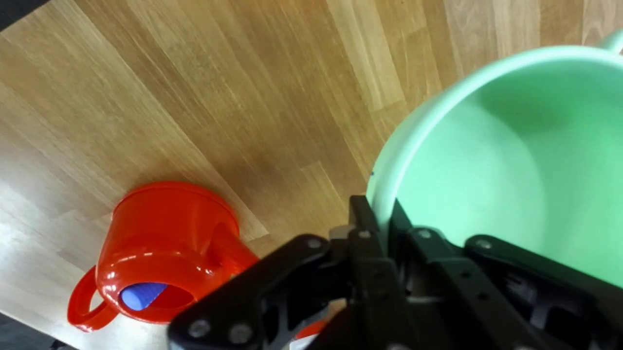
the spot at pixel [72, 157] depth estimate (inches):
11.5
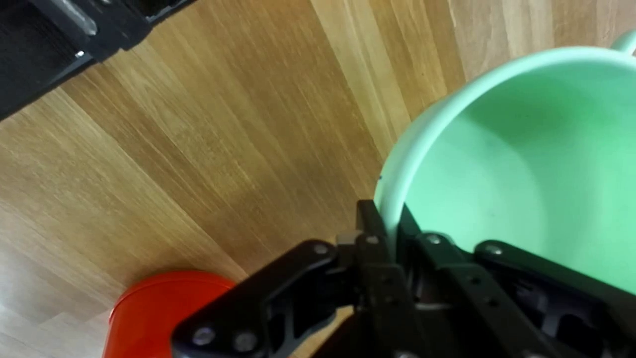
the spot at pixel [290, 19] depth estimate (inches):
7.8
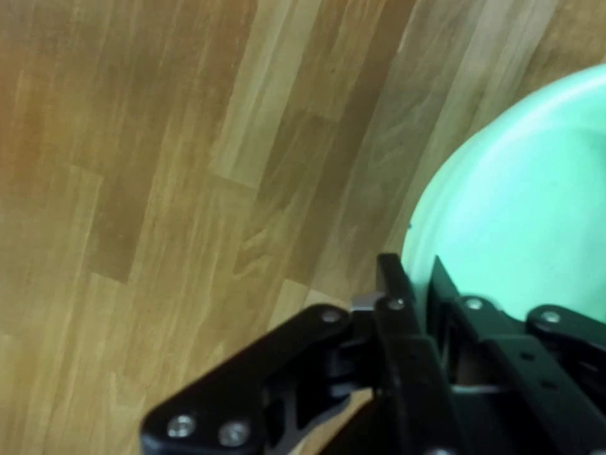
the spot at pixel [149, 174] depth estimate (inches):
9.7
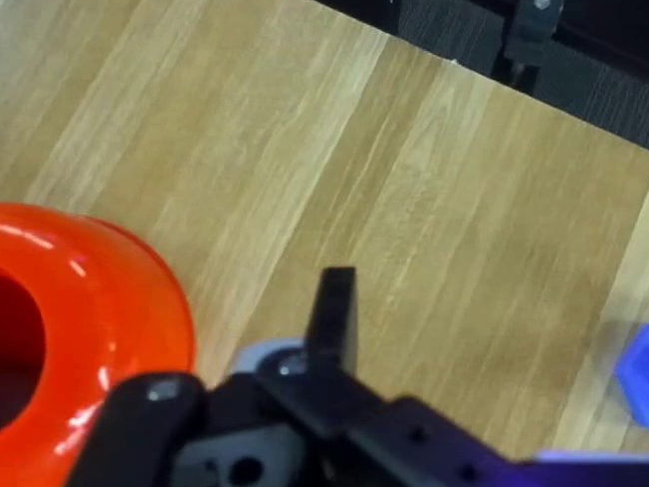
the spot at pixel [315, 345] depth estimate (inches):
4.9
